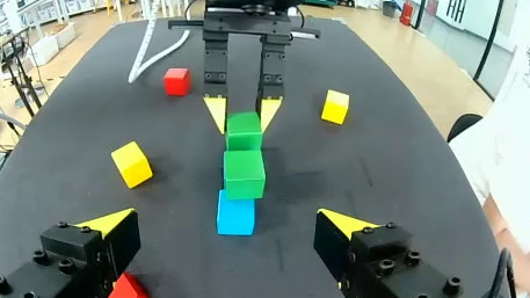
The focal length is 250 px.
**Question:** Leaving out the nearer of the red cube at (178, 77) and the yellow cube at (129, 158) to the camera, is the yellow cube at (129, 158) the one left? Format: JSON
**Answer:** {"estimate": "no"}

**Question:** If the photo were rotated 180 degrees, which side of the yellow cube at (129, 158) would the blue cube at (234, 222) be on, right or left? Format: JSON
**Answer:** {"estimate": "left"}

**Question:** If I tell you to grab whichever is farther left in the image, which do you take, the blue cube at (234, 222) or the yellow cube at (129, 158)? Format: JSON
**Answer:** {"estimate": "the yellow cube"}

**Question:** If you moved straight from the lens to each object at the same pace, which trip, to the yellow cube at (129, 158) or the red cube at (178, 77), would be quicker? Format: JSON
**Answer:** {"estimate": "the yellow cube"}

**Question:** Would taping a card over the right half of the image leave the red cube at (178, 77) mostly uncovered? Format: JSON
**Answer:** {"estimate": "yes"}

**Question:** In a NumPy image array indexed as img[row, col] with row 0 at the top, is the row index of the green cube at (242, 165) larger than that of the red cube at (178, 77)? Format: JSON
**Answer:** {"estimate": "yes"}

